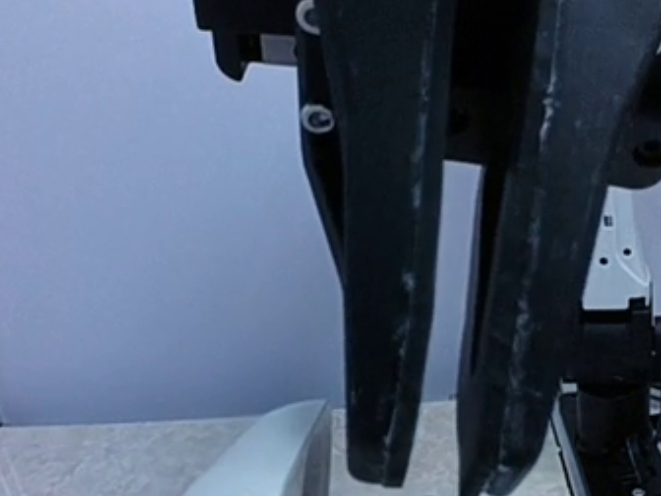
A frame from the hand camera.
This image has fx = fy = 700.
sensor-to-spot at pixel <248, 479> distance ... 3in
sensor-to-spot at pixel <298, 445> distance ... 3in
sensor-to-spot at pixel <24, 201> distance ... 32in
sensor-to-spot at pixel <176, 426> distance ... 29in
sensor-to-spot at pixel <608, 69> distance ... 3in
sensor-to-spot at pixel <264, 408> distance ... 32in
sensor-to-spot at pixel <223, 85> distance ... 29in
